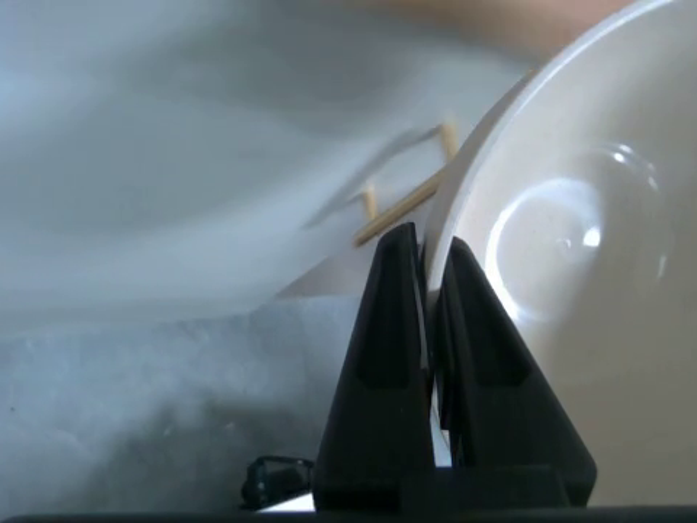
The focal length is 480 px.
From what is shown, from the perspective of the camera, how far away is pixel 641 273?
7.31 inches

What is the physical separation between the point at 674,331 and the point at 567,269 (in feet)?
0.166

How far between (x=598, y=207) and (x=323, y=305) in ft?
2.528

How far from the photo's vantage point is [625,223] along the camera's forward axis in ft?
0.602

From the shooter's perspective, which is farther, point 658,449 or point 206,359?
point 206,359

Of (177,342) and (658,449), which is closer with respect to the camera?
(658,449)

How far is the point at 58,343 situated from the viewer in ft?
2.361

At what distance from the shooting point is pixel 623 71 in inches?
5.75

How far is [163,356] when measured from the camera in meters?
0.781

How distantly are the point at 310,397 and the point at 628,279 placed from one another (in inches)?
29.85

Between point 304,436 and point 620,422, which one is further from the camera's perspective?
point 304,436

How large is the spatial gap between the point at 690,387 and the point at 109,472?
2.527ft

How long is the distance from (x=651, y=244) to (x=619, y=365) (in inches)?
2.03

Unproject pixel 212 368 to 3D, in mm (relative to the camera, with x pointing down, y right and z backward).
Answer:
(180, -226, -812)

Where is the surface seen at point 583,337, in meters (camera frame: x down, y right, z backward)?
(0.032, 0.097, -0.187)

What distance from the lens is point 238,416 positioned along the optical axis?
32.07 inches

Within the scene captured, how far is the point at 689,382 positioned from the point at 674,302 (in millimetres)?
32

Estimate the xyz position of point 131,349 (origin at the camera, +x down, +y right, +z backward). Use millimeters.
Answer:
(137, -336, -762)

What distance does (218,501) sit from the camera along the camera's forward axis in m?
0.770

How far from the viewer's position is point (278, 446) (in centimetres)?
83.3

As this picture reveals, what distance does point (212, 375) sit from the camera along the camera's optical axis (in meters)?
0.809
